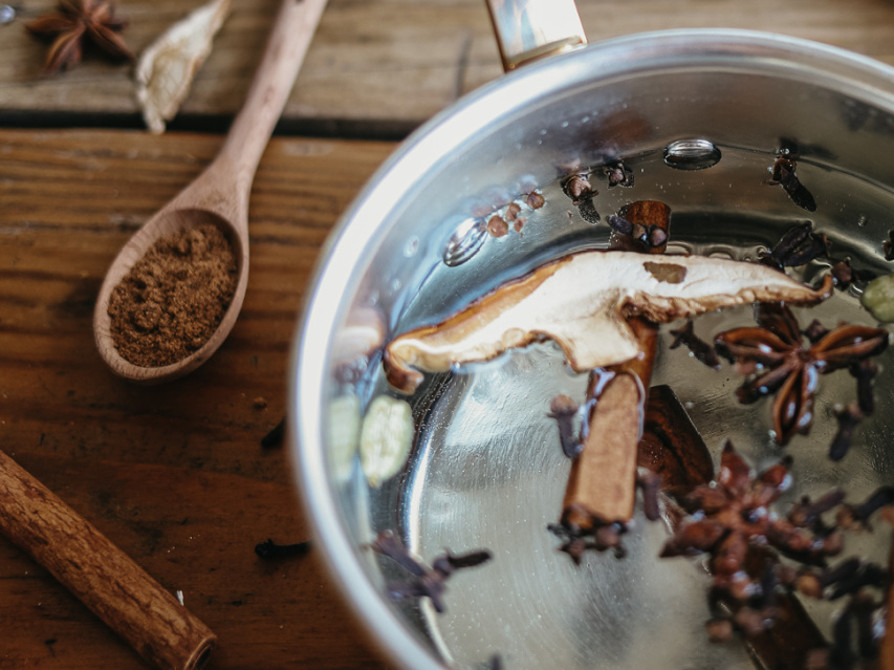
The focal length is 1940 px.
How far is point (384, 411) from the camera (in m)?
0.354
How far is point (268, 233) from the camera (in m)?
0.401
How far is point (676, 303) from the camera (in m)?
0.371
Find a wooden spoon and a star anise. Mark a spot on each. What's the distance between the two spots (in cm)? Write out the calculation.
Wooden spoon: pixel (229, 168), depth ≈ 40.0 cm
Star anise: pixel (732, 528), depth ≈ 33.9 cm
Difference across the image ≈ 11.9 cm
Depth difference = 40.0 − 33.9 = 6.1 cm
Distance = √(difference across the image² + depth difference²) = √(11.9² + 6.1²) = 13.4 cm
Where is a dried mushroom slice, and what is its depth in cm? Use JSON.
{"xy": [592, 305], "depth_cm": 37.0}
